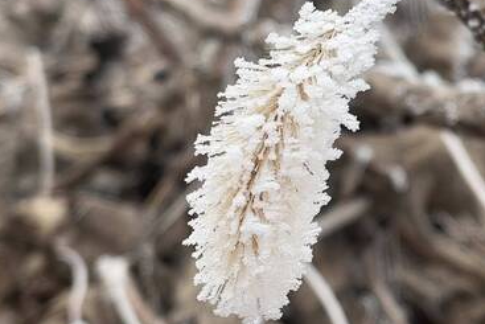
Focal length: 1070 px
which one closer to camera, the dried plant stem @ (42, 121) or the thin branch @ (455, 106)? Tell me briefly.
Looks like the thin branch.

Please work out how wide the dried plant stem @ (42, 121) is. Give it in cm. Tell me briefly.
The dried plant stem @ (42, 121): about 0.4 centimeters.

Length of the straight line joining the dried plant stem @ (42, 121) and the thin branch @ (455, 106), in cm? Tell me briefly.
15.1 centimeters or so.

